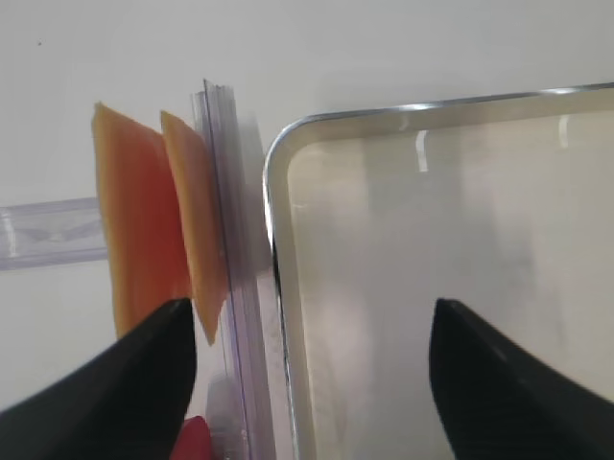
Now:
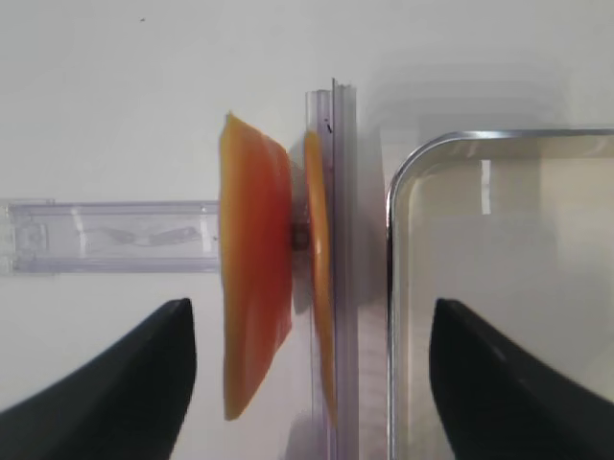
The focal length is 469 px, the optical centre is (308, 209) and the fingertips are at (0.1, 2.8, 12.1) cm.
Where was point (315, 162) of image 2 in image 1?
[173, 141]
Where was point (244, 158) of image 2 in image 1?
[116, 143]
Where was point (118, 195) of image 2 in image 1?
[33, 197]
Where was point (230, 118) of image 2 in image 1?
[100, 107]
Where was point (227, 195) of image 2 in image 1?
[103, 179]
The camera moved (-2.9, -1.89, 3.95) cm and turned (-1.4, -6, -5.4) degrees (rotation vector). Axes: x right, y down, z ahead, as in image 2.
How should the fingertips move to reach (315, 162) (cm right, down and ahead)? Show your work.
Match in image 1: (173, 141)
Lens distortion: small
Without the rotation = (173, 141) rotated by (1.4, 6, 5.4) degrees = (232, 121)
Shift in x = 232 - 315 = -83 px
Pixels from centre = 232 - 308 = -76 px
Depth = (focal length * move right - pixels from centre * move ahead) / shift = (469 * (-2.9) - (-76) * 3.95) / (-83) = (-1360.1 - (-300.2)) / (-83) = -1059.9 / (-83) = 12.8 cm
Right of the camera = (x - centre x) * depth / focal length = (315 - 308) * 12.8 / 469 = 0.2 cm
Down from the camera = (y - centre y) * depth / focal length = (162 - 209) * 12.8 / 469 = -1.3 cm
From the fingertips = (right, down, depth) - fingertips = (0.2, -1.3, 12.8) - (0.1, 2.8, 12.1) = (0.1, -4.1, 0.7) cm
Would the fingertips close on that exact spot? no
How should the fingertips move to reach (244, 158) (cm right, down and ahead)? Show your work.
Match in image 1: (116, 143)
Lens distortion: small
Without the rotation = (116, 143) rotated by (1.4, 6, 5.4) degrees = (178, 119)
Shift in x = 178 - 244 = -66 px
Pixels from centre = 178 - 308 = -130 px
Depth = (focal length * move right - pixels from centre * move ahead) / shift = (469 * (-2.9) - (-130) * 3.95) / (-66) = (-1360.1 - (-513.5)) / (-66) = -846.6 / (-66) = 12.8 cm
Right of the camera = (x - centre x) * depth / focal length = (244 - 308) * 12.8 / 469 = -1.7 cm
Down from the camera = (y - centre y) * depth / focal length = (158 - 209) * 12.8 / 469 = -1.4 cm
From the fingertips = (right, down, depth) - fingertips = (-1.7, -1.4, 12.8) - (0.1, 2.8, 12.1) = (-1.8, -4.2, 0.7) cm
Would the fingertips close on that exact spot? no
